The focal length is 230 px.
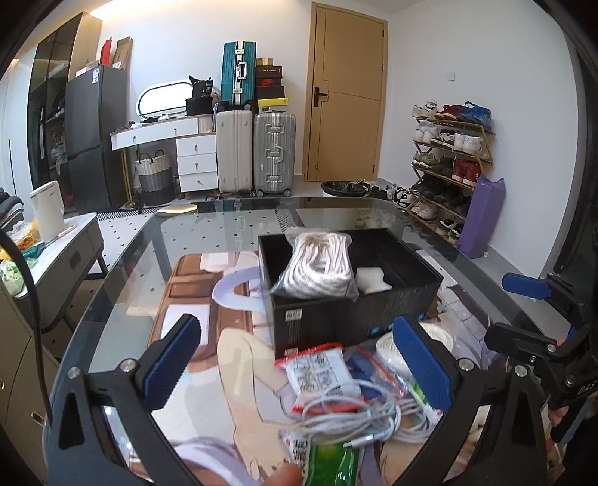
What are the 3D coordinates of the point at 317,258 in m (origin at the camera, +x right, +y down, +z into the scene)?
(0.016, 0.008, 0.196)

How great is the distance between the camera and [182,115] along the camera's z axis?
5.041 feet

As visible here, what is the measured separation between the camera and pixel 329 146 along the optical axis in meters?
2.318

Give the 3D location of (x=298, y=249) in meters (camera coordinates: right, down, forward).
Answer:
(0.001, 0.001, 0.211)

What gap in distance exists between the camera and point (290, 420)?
0.484ft

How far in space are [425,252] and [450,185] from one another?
1526mm

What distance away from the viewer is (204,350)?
199 mm

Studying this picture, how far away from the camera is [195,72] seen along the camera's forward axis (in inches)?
60.51

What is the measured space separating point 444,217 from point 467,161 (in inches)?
21.96

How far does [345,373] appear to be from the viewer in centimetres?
16.6

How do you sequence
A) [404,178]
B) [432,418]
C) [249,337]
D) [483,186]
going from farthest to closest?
[404,178]
[483,186]
[249,337]
[432,418]

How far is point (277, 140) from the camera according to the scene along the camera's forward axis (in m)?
1.708

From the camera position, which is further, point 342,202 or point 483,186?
point 483,186

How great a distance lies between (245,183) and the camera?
73.42 inches

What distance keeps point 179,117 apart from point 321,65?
1495mm

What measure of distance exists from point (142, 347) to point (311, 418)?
7.20 inches

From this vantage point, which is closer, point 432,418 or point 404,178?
point 432,418

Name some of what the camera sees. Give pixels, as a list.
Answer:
- green packet (331, 465)
